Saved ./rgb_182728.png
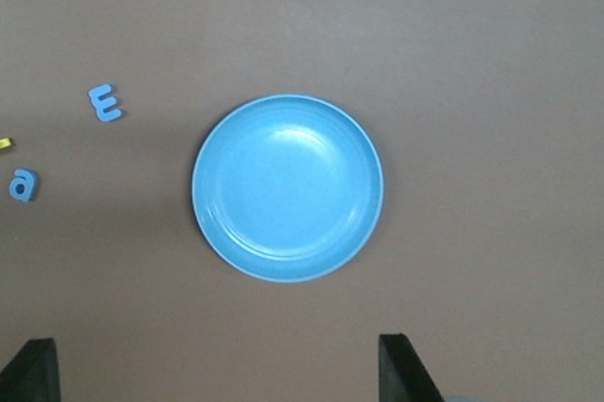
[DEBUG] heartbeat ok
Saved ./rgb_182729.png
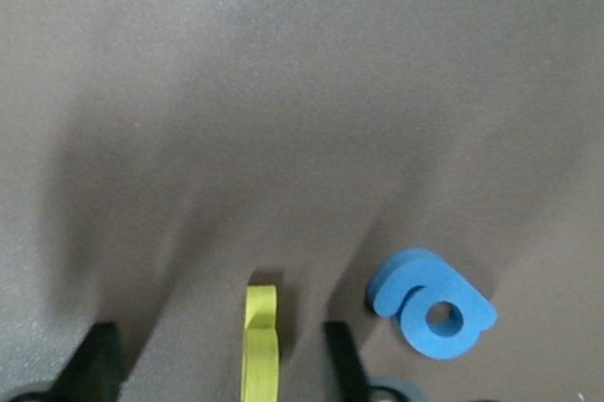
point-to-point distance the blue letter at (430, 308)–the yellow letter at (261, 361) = 54 millimetres
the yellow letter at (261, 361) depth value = 136 millimetres
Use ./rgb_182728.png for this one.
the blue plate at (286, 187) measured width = 199 millimetres
